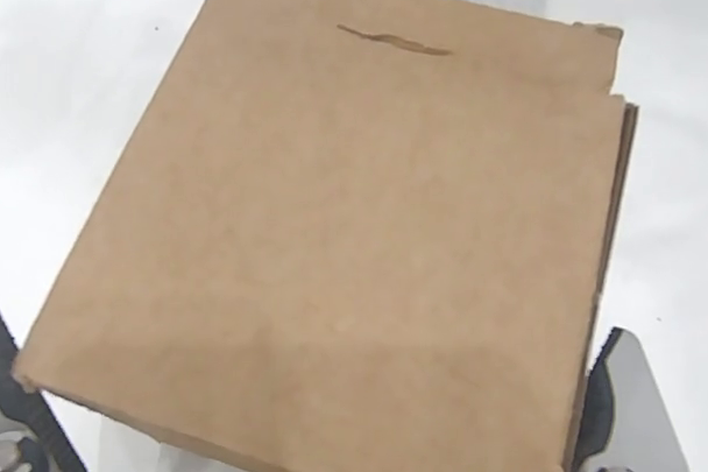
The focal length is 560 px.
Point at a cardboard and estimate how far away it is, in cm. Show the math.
Position in the image: (335, 265)
Opposite edges: (103, 194), (597, 298)
Apparent size = sqrt((597 - 103)^2 + (298 - 194)^2) = 505 px
True size ≈ 8.2 cm
Distance from the camera = focal length * true size / apparent size = 560 * 8.2 / 505 = 9.1 cm
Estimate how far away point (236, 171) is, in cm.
9.4
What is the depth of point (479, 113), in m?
0.098
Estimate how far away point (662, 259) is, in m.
0.174
